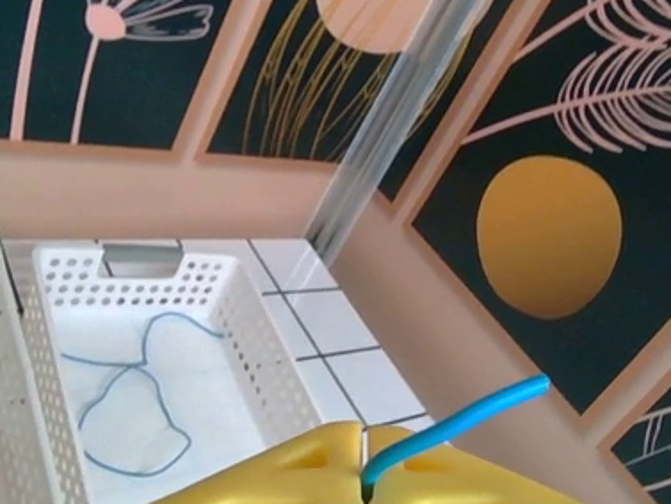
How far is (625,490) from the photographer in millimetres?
703

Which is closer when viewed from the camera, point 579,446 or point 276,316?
point 579,446

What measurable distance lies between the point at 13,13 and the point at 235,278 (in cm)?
31.7

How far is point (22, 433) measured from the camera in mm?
507

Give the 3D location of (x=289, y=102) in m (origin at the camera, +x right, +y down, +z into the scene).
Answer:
(-0.053, -0.174, 0.811)

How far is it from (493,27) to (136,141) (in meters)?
0.422

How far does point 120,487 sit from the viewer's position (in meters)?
0.567

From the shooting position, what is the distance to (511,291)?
0.798 metres

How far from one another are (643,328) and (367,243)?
1.260 feet

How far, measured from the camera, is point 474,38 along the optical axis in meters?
0.817

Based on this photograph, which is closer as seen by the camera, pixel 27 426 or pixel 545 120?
pixel 27 426

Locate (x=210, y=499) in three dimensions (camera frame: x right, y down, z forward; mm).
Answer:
(-13, 25, 74)

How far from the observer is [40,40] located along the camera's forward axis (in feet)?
1.982

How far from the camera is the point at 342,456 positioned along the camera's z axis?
8.3 centimetres

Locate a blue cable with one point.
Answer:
(470, 415)

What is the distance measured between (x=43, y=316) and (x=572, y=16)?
590 millimetres

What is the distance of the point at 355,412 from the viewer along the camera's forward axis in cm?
75.5

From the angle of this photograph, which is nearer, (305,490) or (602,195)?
(305,490)
